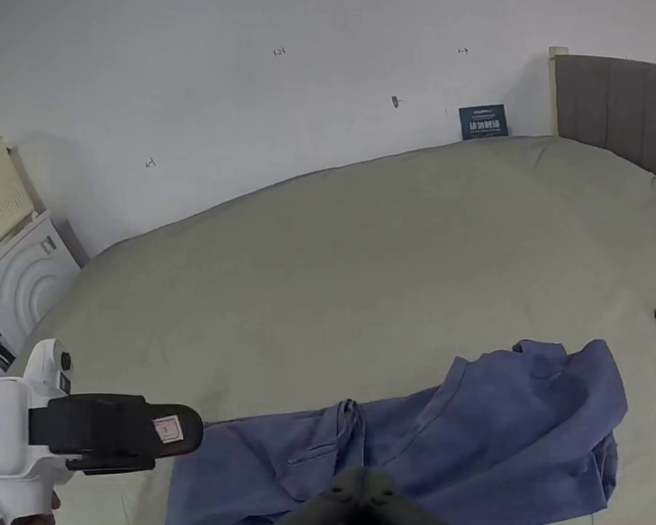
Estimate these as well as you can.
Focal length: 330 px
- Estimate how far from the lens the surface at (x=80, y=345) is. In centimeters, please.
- Approx. 65.8 centimeters.
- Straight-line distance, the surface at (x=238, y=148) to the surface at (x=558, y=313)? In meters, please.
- Approx. 1.169 meters.
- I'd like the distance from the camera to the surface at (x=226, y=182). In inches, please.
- Approx. 49.4 inches.
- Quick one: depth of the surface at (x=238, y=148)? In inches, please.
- Approx. 46.9 inches.
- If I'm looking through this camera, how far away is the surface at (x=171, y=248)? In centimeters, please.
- Approx. 98.8 centimeters.
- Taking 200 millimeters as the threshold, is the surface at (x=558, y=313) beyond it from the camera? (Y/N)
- Y.
